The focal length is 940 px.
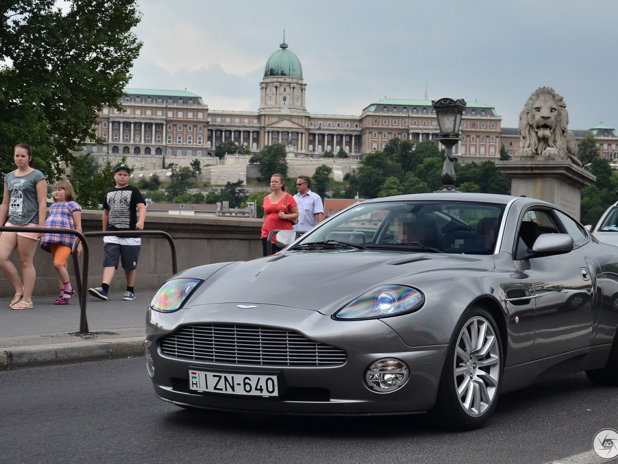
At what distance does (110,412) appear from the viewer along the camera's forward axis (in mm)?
5304

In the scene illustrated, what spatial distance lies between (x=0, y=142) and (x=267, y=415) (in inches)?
947

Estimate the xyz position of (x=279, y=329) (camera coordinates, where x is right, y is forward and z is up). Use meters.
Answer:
(-0.14, 4.38, -0.45)

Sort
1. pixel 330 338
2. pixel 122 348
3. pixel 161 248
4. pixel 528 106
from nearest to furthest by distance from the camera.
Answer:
pixel 330 338
pixel 122 348
pixel 161 248
pixel 528 106

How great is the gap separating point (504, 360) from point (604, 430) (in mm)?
614

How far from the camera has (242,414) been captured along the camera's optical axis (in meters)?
5.22

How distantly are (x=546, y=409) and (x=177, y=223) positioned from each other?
9518 mm

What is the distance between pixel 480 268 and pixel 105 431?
2.13 meters

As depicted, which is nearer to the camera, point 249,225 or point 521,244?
point 521,244

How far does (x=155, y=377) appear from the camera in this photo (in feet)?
16.0

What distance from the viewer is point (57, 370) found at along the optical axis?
22.9ft

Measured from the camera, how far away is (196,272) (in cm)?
519

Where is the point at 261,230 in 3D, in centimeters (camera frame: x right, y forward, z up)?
(-81, 1608, 3)

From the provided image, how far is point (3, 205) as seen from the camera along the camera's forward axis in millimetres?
10408

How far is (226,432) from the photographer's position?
471 cm

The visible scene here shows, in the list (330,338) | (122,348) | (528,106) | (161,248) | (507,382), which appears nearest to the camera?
(330,338)

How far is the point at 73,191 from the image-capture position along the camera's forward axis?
1114 centimetres

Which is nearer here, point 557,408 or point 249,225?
point 557,408

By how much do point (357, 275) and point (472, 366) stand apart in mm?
749

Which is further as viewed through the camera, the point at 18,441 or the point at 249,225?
the point at 249,225

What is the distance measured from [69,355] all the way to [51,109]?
76.6ft

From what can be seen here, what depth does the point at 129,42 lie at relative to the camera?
3057 cm

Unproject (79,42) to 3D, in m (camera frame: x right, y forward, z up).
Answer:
(-7.00, 28.87, 5.76)
